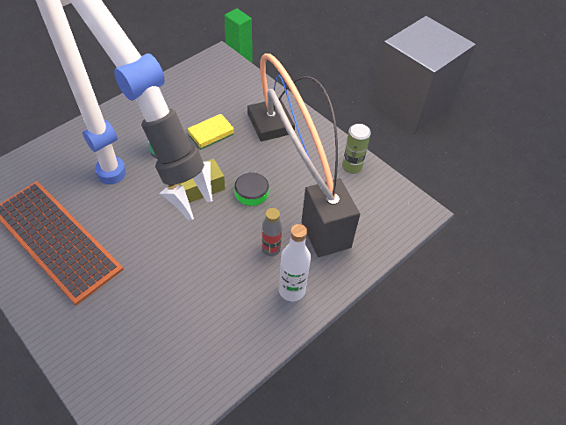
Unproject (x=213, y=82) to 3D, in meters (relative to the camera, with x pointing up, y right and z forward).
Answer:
(0.386, -0.206, 1.645)

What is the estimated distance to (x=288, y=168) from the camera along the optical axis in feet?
4.78

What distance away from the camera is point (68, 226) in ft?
4.27

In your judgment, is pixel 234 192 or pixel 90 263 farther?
pixel 234 192

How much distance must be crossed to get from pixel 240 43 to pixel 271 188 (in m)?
1.54

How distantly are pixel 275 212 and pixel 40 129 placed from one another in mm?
1924

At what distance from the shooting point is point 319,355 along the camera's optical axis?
2056 mm

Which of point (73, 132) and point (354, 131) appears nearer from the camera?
point (354, 131)

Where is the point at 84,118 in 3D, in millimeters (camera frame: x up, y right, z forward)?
(214, -450, 1246)

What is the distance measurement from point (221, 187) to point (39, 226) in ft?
1.45

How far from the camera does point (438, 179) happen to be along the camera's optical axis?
258.5 cm

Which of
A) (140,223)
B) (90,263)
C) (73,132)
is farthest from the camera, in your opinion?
(73,132)

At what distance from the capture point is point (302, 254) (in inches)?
43.28

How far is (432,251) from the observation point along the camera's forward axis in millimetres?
2350

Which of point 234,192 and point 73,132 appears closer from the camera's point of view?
point 234,192

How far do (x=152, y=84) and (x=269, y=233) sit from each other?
0.45m

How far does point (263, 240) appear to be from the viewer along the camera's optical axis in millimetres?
1256

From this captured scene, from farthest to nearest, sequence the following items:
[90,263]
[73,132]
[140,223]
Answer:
[73,132]
[140,223]
[90,263]

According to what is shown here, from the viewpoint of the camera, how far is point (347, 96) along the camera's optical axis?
9.505ft

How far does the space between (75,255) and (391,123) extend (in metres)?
1.92

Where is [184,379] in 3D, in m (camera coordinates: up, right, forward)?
(-0.336, -0.198, 1.112)

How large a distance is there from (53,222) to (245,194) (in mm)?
463

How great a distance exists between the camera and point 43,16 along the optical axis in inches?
42.09
